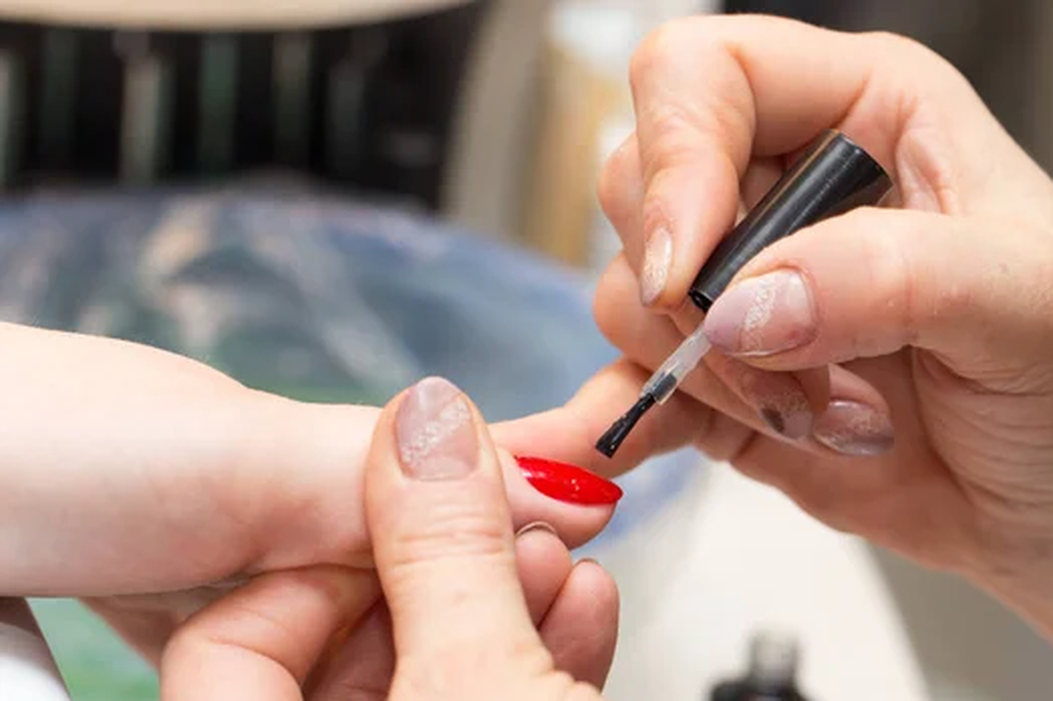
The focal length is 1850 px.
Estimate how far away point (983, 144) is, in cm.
30.5
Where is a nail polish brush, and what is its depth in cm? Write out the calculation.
Pixel: (762, 228)
Opposite edges: (596, 446), (854, 144)
Apparent span = sqrt((854 - 596)^2 + (446 - 144)^2) = 397 px
Real span: about 6.0 cm
Depth = focal length * real span / apparent span = 1850 * 6.0 / 397 = 28.0 cm
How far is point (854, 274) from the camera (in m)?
0.264
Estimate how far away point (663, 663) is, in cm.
38.5
